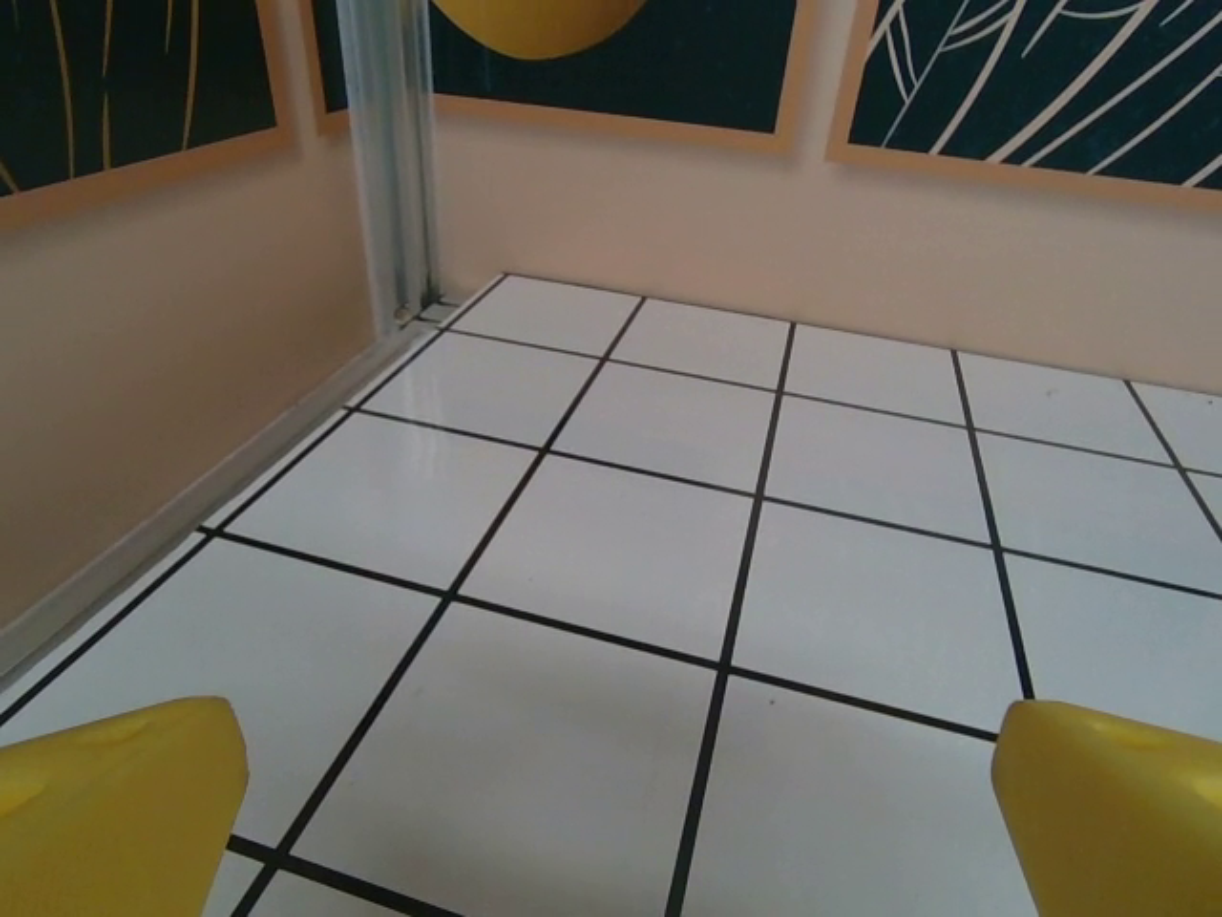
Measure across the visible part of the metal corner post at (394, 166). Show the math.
Real span ≈ 5.0 cm
Edge pixels: (357, 169), (431, 164)
Span in the image = √((431 - 357)² + (169 - 164)²) = 74 px
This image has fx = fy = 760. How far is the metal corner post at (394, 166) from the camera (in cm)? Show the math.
Distance = focal length × real span / span in the image = 760 × 5.0 / 74 = 51.4 cm
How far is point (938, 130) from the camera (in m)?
0.414
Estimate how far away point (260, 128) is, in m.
0.391
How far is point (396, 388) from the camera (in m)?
0.392
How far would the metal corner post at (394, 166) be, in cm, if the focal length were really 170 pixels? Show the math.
Distance = focal length × real span / span in the image = 170 × 5.0 / 74 = 11.5 cm
